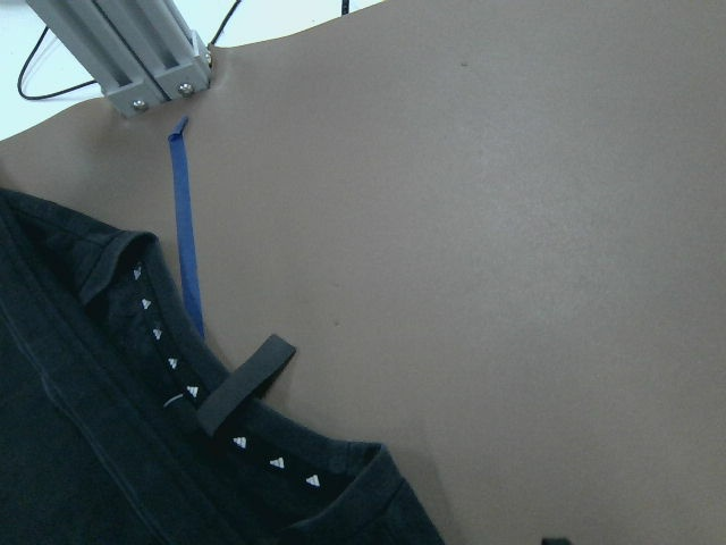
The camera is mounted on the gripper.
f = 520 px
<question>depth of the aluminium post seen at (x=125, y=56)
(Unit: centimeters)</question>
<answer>31.3</answer>
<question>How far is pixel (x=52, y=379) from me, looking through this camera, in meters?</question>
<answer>0.269</answer>
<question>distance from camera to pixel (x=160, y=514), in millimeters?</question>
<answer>231</answer>
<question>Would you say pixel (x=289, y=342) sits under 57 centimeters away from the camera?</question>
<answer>Yes</answer>
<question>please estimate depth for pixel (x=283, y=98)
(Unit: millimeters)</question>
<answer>336</answer>
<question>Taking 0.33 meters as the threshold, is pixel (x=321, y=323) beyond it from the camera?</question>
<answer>No</answer>
